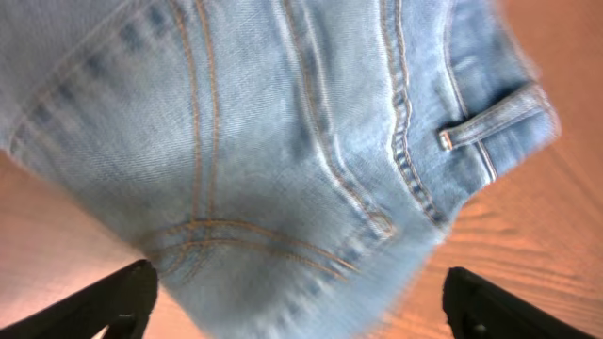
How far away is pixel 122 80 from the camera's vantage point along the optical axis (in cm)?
14.0

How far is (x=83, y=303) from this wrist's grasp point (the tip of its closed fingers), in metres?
0.055

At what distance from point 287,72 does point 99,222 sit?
126mm

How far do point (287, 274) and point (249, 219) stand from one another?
47mm

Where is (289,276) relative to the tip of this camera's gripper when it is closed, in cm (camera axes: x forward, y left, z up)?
(10.6, 0.7, -3.6)

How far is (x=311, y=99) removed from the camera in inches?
7.05

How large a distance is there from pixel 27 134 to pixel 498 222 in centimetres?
35.9

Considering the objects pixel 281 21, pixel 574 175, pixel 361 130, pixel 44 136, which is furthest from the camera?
pixel 574 175

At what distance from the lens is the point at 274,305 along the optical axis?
20.0 centimetres

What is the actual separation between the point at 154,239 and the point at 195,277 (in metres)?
0.033

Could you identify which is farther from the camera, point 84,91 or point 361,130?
point 361,130

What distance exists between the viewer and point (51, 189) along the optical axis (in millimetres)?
140

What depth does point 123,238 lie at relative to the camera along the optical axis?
0.520 ft

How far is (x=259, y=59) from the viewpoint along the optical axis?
0.540ft

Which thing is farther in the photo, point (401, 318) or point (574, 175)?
point (574, 175)

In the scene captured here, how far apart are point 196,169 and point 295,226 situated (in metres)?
0.072

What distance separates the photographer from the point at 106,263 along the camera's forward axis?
157mm

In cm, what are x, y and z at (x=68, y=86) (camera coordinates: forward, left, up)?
(13.3, 10.3, 3.7)

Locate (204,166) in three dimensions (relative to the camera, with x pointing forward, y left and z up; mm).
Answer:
(165, 52, 2)

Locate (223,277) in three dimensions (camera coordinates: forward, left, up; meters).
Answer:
(0.184, 0.047, -0.064)

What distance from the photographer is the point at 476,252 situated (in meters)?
0.291

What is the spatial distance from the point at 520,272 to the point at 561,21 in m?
0.254

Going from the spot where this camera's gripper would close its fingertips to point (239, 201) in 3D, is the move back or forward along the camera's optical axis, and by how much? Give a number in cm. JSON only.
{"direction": "forward", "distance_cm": 8.3}

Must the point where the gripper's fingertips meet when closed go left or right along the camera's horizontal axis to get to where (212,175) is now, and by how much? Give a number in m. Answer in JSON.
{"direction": "left", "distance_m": 0.048}

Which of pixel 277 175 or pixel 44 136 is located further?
pixel 277 175

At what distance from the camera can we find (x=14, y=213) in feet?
0.448

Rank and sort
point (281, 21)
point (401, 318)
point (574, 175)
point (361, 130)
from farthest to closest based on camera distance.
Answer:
point (574, 175) → point (401, 318) → point (361, 130) → point (281, 21)
